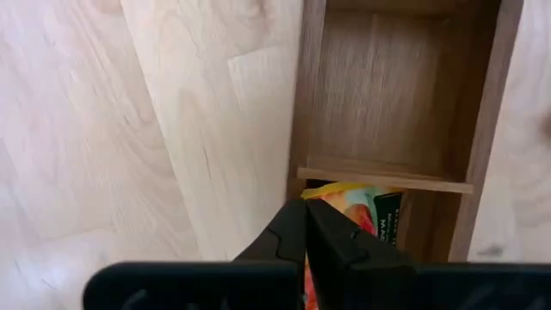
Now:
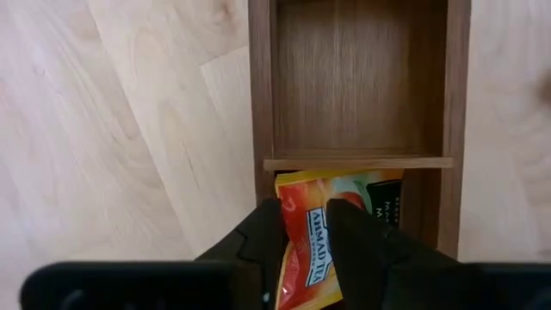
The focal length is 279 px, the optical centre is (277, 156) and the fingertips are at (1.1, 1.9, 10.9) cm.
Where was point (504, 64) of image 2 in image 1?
[517, 97]
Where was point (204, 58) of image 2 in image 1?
[233, 51]
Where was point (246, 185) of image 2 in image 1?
[260, 183]
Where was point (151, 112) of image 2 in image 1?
[170, 99]
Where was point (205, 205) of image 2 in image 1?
[216, 198]
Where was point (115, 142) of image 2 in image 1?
[128, 125]
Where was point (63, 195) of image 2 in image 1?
[64, 174]
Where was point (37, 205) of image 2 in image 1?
[33, 182]
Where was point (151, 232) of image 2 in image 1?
[157, 220]
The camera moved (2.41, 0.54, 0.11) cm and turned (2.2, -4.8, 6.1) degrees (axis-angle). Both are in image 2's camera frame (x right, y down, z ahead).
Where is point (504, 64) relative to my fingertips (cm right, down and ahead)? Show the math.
Same point in image 1: (517, 97)
Lens distortion: small
With the camera's turn undone = (517, 97) rotated by (-2.2, 4.8, -6.1) degrees = (550, 76)
Parallax in x = 550 − 504 = 46 px
Pixels from centre = 550 − 277 = 273 px
Depth = (focal length × move right − pixels from centre × move ahead) / parallax = (279 × 2.41 − 273 × 0.11) / 46 = (672.39 − 30.03) / 46 = 642.36 / 46 = 14.0 cm
Right of the camera = (x − centre x) × depth / focal length = (504 − 277) × 14.0 / 279 = 11.4 cm
Down from the camera = (y − centre y) × depth / focal length = (64 − 156) × 14.0 / 279 = -4.6 cm
From the fingertips = (right, down, depth) − fingertips = (11.4, -4.6, 14.0) − (1.1, 1.9, 10.9) = (10.3, -6.5, 3.1) cm
Between the fingers? no
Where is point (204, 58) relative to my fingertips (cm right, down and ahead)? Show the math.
Same point in image 1: (233, 51)
Lens distortion: small
With the camera's turn undone = (233, 51) rotated by (-2.2, 4.8, -6.1) degrees = (247, 68)
Parallax in x = 247 − 204 = 43 px
Pixels from centre = 247 − 277 = -30 px
Depth = (focal length × move right − pixels from centre × move ahead) / parallax = (279 × 2.41 − (-30) × 0.11) / 43 = (672.39 − (-3.3)) / 43 = 675.69 / 43 = 15.7 cm
Right of the camera = (x − centre x) × depth / focal length = (204 − 277) × 15.7 / 279 = -4.1 cm
Down from the camera = (y − centre y) × depth / focal length = (58 − 156) × 15.7 / 279 = -5.5 cm
From the fingertips = (right, down, depth) − fingertips = (-4.1, -5.5, 15.7) − (1.1, 1.9, 10.9) = (-5.2, -7.4, 4.8) cm
Between the fingers? no
